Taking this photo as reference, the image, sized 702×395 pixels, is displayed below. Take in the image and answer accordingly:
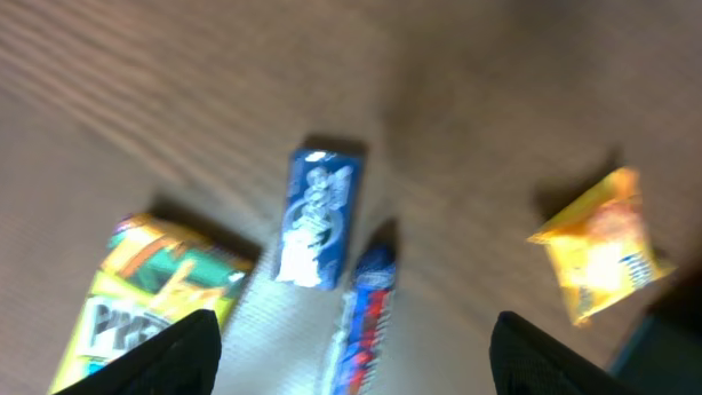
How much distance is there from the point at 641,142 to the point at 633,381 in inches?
5.56

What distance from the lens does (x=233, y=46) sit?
0.747 feet

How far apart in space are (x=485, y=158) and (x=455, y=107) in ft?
0.118

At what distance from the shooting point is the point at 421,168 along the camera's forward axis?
228 millimetres

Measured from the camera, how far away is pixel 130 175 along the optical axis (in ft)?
0.785

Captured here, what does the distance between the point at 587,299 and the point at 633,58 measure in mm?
143

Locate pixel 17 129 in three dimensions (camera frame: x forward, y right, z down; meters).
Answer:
(0.241, -0.218, -0.044)

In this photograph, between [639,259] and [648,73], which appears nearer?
[639,259]

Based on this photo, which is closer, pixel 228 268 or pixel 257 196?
pixel 228 268

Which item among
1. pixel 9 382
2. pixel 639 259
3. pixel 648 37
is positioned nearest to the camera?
pixel 639 259

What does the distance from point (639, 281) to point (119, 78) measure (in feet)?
1.070

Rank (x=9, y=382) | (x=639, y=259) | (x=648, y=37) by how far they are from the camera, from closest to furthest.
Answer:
(x=639, y=259)
(x=648, y=37)
(x=9, y=382)

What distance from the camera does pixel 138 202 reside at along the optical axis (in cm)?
24.1

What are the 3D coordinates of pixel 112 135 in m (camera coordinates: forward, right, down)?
(0.238, -0.153, -0.040)

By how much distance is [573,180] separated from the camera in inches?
8.80

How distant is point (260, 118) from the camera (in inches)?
9.09

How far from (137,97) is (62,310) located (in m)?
0.154

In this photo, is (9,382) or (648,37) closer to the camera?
(648,37)

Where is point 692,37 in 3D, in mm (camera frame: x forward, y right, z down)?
(212, 197, -93)

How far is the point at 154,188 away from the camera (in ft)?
0.785

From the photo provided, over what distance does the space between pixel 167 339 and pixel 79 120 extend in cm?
22.6

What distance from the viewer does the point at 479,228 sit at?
22.9cm

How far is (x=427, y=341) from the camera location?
23.8cm
